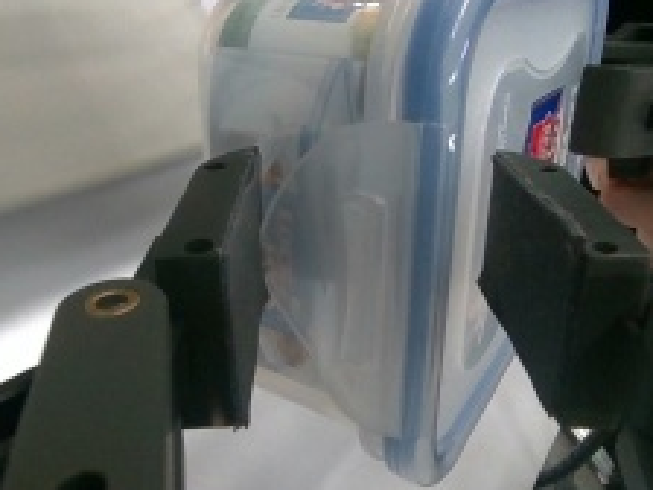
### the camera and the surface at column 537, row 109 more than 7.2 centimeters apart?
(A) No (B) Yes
B

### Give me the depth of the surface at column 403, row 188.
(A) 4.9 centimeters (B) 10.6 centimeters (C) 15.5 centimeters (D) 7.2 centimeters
B

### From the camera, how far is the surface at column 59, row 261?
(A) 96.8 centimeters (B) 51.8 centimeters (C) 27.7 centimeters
C

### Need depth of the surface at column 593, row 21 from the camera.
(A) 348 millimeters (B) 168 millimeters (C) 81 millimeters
B

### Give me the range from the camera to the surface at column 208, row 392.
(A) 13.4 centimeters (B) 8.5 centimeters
B

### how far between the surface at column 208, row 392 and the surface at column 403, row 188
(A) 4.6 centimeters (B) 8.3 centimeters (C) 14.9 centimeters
A

